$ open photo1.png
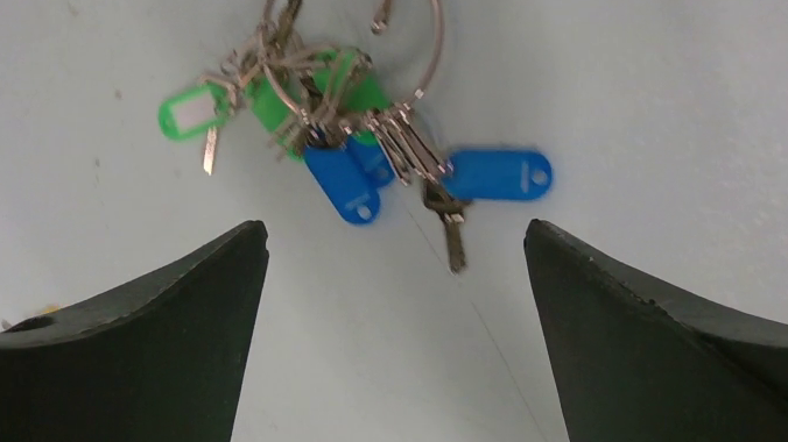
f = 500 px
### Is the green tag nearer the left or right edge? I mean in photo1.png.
left

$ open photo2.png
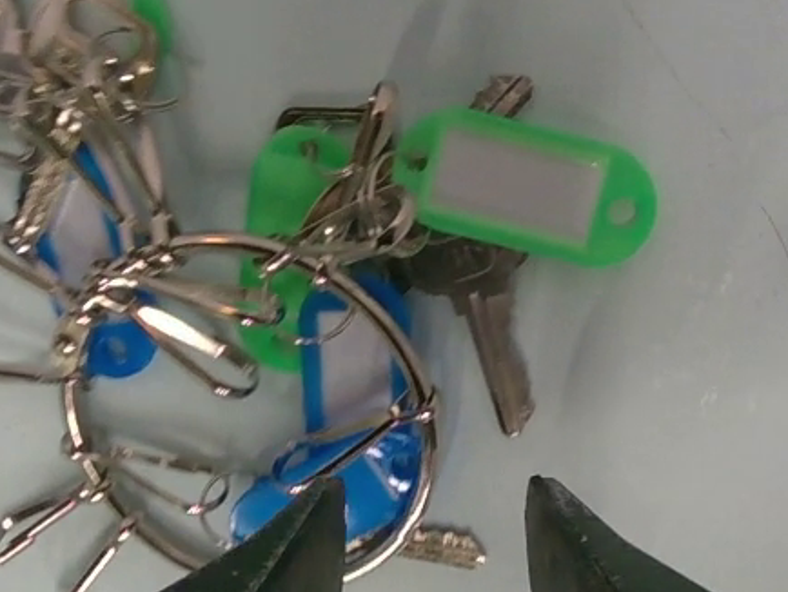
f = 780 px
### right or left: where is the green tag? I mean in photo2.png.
right

